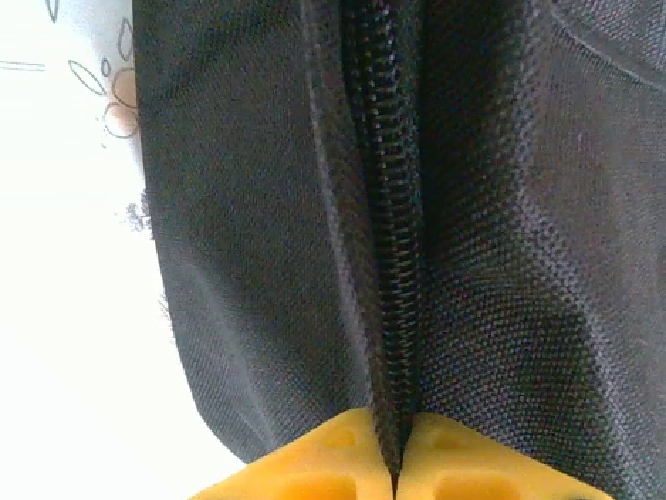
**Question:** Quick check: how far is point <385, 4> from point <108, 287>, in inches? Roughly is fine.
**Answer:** 5

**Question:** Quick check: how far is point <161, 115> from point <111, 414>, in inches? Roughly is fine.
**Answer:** 4

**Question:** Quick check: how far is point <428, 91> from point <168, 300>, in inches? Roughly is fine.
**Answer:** 4

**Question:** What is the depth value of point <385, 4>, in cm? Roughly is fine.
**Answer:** 7

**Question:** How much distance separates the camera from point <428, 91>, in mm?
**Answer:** 79

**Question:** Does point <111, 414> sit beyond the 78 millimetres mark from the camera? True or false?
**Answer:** True

